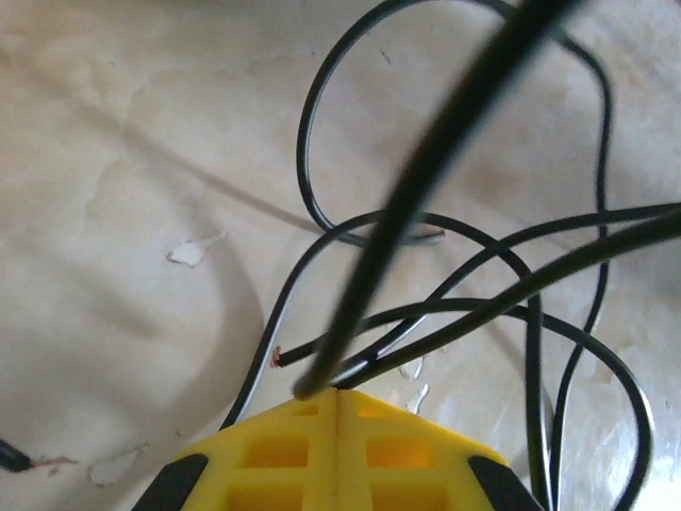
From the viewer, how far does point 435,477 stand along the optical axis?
60 mm

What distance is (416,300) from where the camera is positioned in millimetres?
135

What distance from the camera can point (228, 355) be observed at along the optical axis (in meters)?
0.105

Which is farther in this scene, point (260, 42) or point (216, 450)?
point (260, 42)

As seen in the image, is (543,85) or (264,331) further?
(543,85)

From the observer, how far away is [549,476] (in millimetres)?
133

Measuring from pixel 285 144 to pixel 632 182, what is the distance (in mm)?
195

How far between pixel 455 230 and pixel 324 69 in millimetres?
74

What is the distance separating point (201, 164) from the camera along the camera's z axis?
11.8cm

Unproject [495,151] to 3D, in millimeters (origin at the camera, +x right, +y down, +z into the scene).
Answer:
(69, -46, 178)

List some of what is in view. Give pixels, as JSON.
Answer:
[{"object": "black cable", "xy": [426, 181]}]

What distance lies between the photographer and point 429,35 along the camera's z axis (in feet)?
0.607

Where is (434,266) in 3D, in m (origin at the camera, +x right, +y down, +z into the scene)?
(0.035, 0.003, 0.143)

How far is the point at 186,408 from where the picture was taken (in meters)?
0.097

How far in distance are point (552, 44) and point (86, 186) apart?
24.8cm

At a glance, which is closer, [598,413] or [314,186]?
[314,186]

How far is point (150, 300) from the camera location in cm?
10.1

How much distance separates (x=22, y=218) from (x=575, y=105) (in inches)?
9.70
